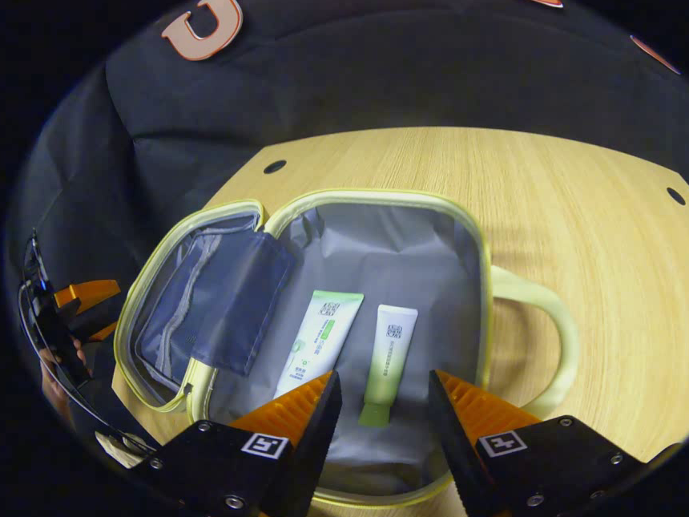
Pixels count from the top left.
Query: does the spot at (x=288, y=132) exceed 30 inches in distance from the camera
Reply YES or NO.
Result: NO
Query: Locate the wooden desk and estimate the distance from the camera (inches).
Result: (x=586, y=236), 8.4 inches
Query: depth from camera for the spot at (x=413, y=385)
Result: 7.2 inches
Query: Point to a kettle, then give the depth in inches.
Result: no kettle in this image
